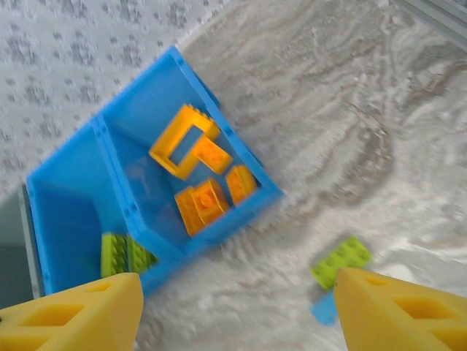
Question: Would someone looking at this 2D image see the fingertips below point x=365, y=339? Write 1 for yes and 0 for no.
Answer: 0

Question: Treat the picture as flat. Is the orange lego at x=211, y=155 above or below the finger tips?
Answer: above

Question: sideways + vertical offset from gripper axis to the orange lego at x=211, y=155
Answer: 1.3 inches left, then 3.1 inches down

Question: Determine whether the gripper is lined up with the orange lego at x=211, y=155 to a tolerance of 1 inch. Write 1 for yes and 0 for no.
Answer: 0

